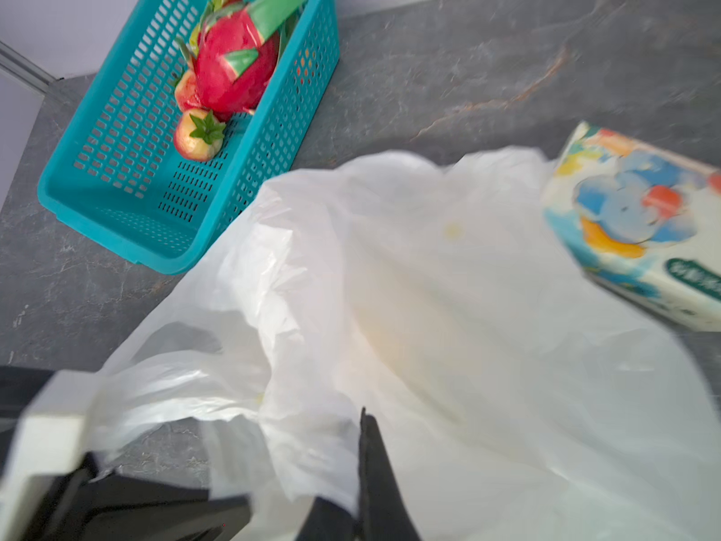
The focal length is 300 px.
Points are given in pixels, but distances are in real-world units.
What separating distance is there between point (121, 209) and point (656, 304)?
0.551 metres

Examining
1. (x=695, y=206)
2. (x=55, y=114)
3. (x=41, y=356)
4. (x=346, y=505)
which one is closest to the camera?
(x=346, y=505)

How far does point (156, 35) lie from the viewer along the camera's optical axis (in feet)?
1.215

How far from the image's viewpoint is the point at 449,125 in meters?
0.326

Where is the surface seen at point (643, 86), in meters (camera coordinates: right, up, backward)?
(0.264, 0.161, -0.281)

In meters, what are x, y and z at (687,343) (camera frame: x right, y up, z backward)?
(0.247, -0.051, -0.235)

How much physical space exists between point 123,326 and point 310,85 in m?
0.370

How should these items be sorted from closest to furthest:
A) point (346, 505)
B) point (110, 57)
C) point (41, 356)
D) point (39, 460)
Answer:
point (346, 505) < point (39, 460) < point (110, 57) < point (41, 356)

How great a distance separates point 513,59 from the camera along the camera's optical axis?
1.054ft

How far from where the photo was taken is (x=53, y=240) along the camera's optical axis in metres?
0.474

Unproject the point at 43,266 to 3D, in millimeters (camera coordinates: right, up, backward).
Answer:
(-496, 6, -467)

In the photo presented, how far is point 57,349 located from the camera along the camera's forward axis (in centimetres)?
41.9

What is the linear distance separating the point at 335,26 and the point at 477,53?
164 millimetres

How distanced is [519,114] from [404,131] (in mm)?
117

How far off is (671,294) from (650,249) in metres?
0.031

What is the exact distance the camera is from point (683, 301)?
0.202 m

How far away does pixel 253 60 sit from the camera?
32.7 centimetres

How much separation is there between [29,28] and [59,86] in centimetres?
9.4

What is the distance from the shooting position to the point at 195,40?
36.0 cm

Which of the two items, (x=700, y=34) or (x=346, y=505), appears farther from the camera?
(x=700, y=34)

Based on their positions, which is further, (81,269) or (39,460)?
(81,269)

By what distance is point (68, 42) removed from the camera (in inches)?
20.53

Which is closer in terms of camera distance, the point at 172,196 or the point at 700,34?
the point at 700,34
